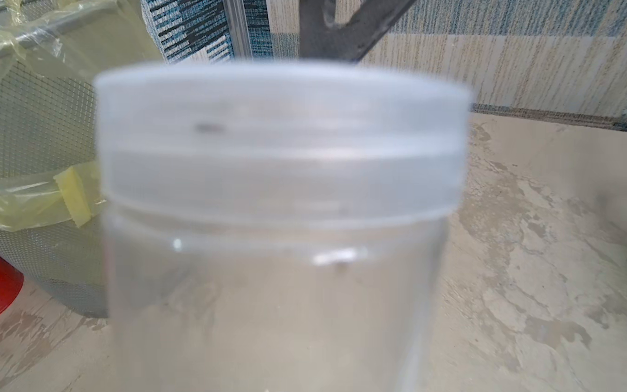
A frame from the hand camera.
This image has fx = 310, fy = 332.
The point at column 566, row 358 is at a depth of 0.301 m.
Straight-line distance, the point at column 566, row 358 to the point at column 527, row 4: 0.464 m.
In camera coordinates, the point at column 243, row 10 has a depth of 0.752 m.
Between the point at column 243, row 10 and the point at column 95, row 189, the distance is 0.670 m.
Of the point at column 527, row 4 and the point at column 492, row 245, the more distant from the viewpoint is the point at column 527, row 4.
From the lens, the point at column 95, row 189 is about 0.219 m away.
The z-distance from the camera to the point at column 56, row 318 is 0.331 m.
